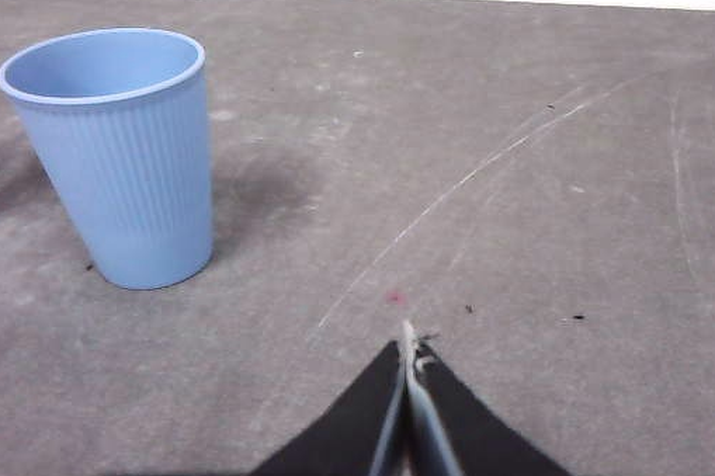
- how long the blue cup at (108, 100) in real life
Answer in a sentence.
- Lengthwise, the blue cup at (108, 100) comes in at around 4.7 in.
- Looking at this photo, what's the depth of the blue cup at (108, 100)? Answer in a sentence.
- The camera sees the blue cup at (108, 100) at a depth of 9.8 in.
